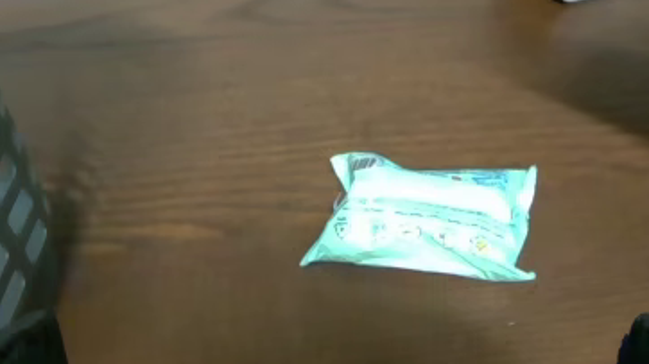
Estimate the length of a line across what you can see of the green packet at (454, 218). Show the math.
Actual span ≈ 10.8 cm
Endpoints: (336, 209), (527, 224)
Span in pixels = √((527 - 336)² + (224 - 209)²) = 192 px
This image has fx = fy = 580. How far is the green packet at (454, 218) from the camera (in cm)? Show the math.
Depth = focal length × actual span / span in pixels = 580 × 10.8 / 192 = 32.6 cm
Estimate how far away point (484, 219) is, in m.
0.323
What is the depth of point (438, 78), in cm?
43.5
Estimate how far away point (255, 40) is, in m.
0.491
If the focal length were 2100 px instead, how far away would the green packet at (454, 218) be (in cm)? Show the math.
Depth = focal length × actual span / span in pixels = 2100 × 10.8 / 192 = 118.1 cm
